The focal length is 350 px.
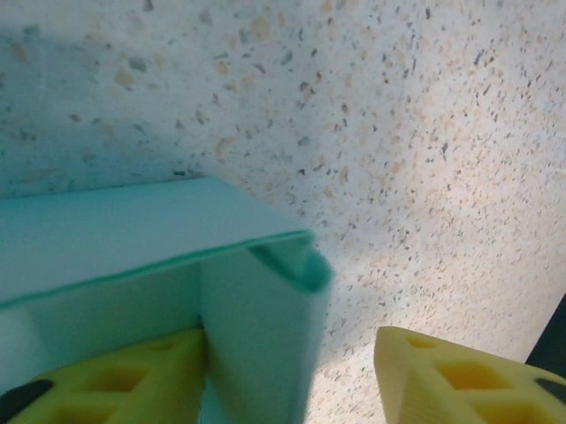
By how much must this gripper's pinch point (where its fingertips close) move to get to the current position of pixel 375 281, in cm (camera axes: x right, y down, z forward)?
(3.5, -0.9, 4.3)

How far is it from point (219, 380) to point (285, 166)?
0.185ft

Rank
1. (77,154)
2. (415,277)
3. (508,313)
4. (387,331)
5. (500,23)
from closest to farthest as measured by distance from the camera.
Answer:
(77,154), (387,331), (500,23), (415,277), (508,313)

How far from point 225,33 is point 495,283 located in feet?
0.781

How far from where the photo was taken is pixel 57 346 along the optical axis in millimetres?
68

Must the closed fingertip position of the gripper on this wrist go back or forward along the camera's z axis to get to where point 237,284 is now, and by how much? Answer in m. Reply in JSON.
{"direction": "back", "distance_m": 0.025}

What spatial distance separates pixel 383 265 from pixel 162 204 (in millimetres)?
98

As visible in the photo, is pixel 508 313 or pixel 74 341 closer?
pixel 74 341

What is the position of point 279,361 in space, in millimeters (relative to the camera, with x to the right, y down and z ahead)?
(-1, 27, 63)

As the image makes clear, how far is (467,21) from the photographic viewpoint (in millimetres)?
107

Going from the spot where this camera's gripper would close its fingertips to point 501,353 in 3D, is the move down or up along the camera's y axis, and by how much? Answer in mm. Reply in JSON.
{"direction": "down", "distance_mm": 97}

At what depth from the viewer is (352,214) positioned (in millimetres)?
112

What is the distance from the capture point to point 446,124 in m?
0.122

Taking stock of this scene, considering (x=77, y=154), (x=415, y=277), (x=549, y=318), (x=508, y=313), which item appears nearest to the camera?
(x=77, y=154)

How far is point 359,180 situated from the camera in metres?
0.107

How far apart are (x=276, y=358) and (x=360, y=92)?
70 mm

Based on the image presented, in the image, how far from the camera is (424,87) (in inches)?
4.24

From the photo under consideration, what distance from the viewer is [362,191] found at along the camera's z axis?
110 millimetres

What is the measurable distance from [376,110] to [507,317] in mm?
267

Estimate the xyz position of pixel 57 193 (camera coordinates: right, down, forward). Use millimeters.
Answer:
(-40, -4, 61)

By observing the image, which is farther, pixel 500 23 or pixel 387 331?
pixel 500 23

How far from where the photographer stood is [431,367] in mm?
67

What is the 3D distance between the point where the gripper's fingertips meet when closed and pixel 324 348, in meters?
0.046

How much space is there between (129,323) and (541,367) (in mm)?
556

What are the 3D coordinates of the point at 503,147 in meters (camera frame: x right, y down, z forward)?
(0.100, -0.031, 0.156)

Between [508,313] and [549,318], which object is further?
[549,318]

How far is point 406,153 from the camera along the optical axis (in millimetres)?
116
